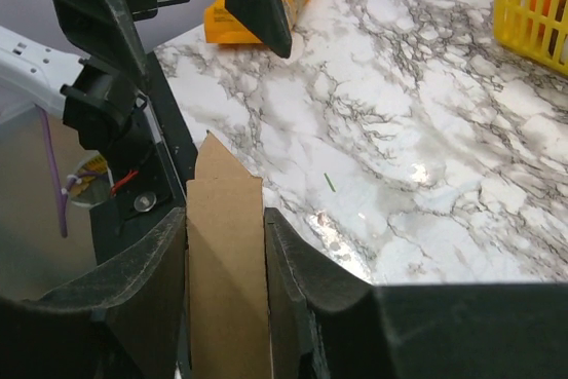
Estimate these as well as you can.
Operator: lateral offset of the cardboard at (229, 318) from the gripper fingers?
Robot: My estimate is 2 mm to the right.
